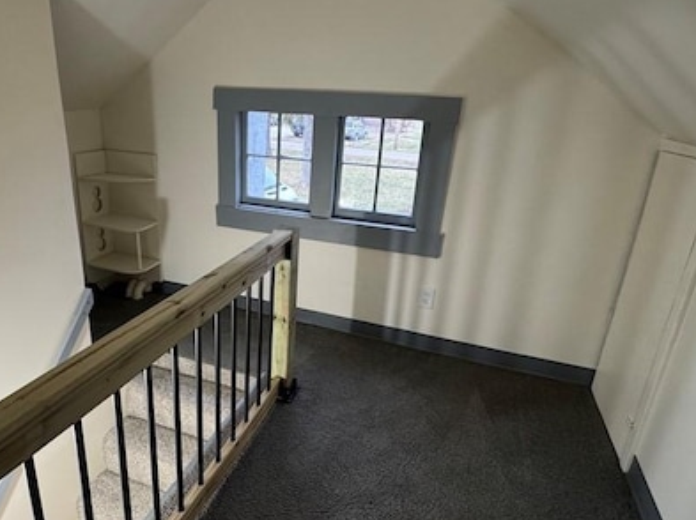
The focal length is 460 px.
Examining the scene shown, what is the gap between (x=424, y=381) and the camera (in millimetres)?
2562

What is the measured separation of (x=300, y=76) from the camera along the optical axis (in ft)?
8.42

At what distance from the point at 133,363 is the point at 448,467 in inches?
56.7

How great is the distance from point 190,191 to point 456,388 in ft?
6.66

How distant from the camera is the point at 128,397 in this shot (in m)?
2.28

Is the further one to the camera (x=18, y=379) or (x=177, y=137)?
(x=177, y=137)

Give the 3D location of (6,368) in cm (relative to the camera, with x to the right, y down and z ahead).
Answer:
(-147, 47, 181)

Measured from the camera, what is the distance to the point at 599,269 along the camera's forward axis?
2.52 meters

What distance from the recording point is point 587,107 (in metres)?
2.31

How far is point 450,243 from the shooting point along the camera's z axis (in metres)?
2.67

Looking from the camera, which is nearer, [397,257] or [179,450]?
[179,450]

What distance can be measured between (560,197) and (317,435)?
165 centimetres

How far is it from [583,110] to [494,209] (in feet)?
1.94

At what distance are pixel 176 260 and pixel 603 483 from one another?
272 cm

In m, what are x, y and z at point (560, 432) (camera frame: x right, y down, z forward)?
(0.94, 0.79, 2.28)

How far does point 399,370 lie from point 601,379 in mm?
991

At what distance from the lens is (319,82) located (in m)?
2.55

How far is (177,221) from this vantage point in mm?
3112

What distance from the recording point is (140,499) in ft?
6.52

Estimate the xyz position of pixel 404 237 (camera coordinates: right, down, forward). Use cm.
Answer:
(30, -13, 271)

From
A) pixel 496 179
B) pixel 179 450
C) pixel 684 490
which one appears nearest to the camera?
pixel 179 450

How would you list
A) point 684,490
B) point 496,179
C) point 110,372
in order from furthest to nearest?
1. point 496,179
2. point 684,490
3. point 110,372

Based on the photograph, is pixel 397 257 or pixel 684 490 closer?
pixel 684 490
